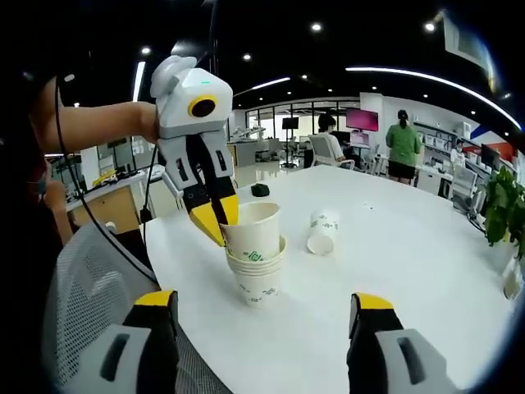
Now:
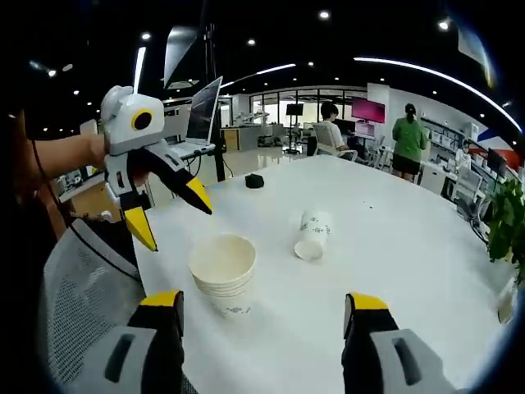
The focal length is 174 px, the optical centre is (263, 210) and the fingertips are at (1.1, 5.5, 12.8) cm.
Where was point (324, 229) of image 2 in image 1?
[333, 225]
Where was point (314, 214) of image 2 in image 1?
[323, 212]
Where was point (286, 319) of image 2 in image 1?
[306, 306]
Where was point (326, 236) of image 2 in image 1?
[335, 231]
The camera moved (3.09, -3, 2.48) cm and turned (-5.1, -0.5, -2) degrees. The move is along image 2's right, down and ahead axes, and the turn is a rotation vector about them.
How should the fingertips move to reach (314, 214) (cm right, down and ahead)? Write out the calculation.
Match in image 1: (323, 212)
Lens distortion: small
Without the rotation = (323, 212) rotated by (5.1, 0.5, 2) degrees = (325, 199)
Disparity in y = 199 - 214 = -15 px
Pixels from centre = 199 - 210 = -11 px
Depth = (focal length × move down - pixels from centre × move ahead) / disparity = (174 × (-3) - (-11) × 2.48) / (-15) = (-522 - (-27.28)) / (-15) = -494.72 / (-15) = 33.0 cm
Right of the camera ≈ 10.1 cm
Down from the camera ≈ 0.7 cm
From the fingertips = (right, down, depth) - fingertips = (10.1, 0.7, 33.0) - (1.1, 5.5, 12.8) = (9.0, -4.8, 20.2) cm
Between the fingers? no
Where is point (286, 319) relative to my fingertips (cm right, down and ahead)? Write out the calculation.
Match in image 1: (306, 306)
Lens distortion: too large to triangulate
Estimated depth ≈ 20.9 cm
Right of the camera ≈ 3.3 cm
Down from the camera ≈ 15.4 cm
From the fingertips = (right, down, depth) - fingertips = (3.3, 15.4, 20.9) - (1.1, 5.5, 12.8) = (2.2, 9.9, 8.1) cm
Between the fingers? no
